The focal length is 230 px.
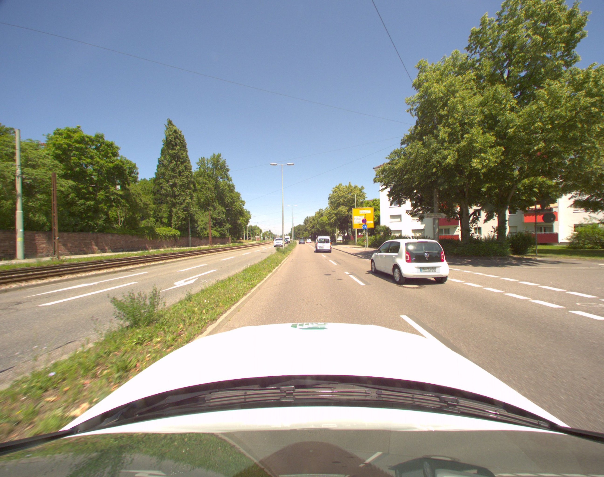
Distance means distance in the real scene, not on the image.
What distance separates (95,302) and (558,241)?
42716 mm

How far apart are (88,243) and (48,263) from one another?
10822 millimetres

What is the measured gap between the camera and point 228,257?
1975cm

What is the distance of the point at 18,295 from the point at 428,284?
12.5 meters

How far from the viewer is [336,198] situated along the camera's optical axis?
4607 cm

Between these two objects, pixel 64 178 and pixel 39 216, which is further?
pixel 64 178

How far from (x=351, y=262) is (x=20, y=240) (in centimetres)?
2601

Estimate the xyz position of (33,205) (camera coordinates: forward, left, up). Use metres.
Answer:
(19.27, 23.28, 2.69)

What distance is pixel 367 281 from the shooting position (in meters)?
7.78

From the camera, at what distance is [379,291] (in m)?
6.23

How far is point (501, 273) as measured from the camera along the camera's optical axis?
30.0 ft

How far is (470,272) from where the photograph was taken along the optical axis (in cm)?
940

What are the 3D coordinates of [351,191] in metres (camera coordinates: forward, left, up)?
(46.83, -9.48, 9.36)

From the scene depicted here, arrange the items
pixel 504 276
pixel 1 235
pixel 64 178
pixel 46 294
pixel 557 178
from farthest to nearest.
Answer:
pixel 64 178
pixel 1 235
pixel 557 178
pixel 504 276
pixel 46 294

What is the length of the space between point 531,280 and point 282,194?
18102mm

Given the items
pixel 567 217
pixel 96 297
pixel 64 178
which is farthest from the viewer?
pixel 567 217

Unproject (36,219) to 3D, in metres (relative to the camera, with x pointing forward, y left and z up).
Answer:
(19.55, 23.30, 1.46)

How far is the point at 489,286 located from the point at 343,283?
14.3 ft

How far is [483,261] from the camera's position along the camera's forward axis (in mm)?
13291

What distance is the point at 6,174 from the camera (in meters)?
17.4

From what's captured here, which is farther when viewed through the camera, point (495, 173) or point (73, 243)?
point (73, 243)

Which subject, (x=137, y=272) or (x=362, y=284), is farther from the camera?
(x=137, y=272)

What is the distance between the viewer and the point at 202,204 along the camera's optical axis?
215 ft
